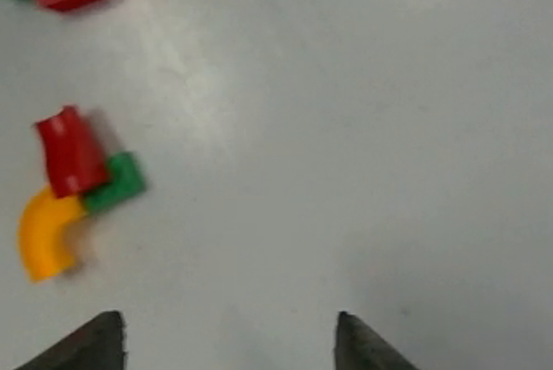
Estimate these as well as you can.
Suppose the image is cut in two down the middle and only the left piece is saved. Is the green brick at (127, 181) in the saved piece?
A) no B) yes

B

Starting from the centre of the picture, which direction leads away from the green brick at (127, 181), right or left?
A) left B) right

B

